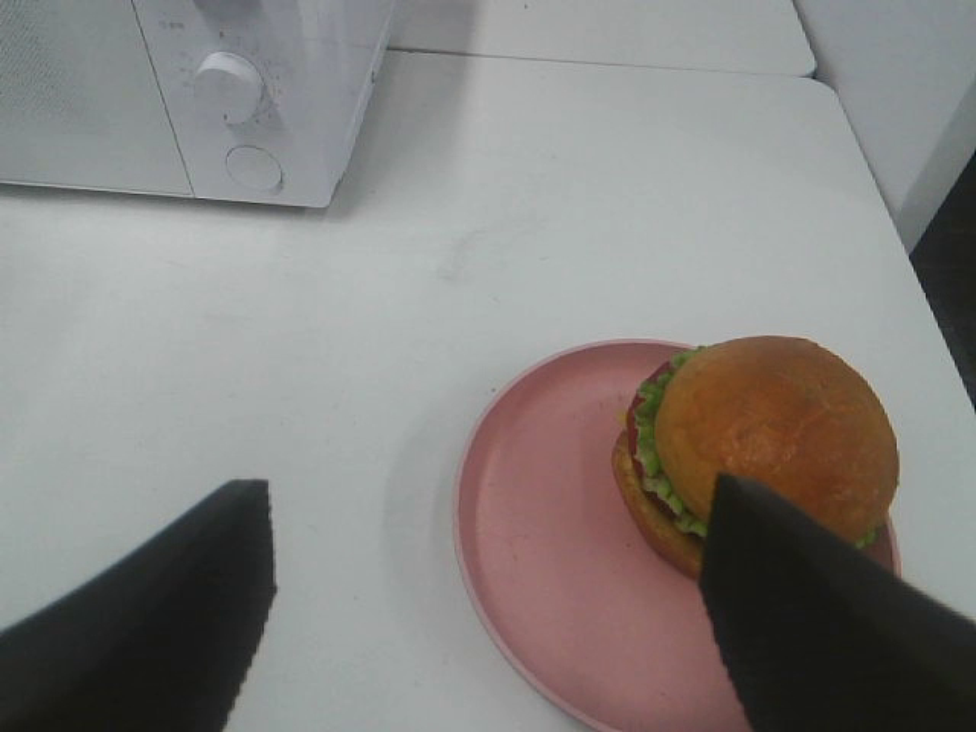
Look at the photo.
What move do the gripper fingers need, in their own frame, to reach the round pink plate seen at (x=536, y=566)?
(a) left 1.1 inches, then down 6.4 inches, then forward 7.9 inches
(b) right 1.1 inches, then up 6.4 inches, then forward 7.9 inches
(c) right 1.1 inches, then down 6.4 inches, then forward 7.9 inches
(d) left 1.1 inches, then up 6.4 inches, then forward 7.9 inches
(c)
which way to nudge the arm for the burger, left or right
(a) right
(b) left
(a)
